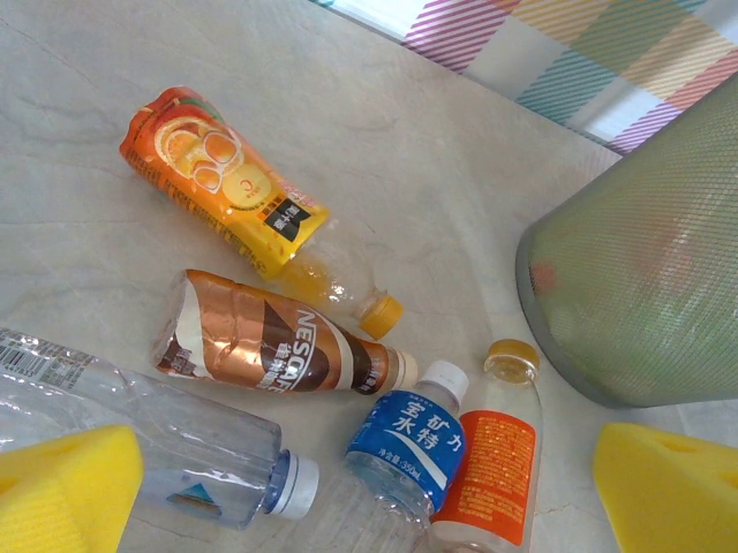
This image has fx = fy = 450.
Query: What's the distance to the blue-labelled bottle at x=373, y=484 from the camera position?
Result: Around 25.7 cm.
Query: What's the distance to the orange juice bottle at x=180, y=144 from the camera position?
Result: Around 26.4 cm.
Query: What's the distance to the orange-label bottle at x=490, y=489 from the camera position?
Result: Around 26.7 cm.
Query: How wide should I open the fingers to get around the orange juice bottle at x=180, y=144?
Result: 5.2 cm or so.
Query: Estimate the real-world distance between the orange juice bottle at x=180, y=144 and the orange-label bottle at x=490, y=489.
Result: 27.4 cm
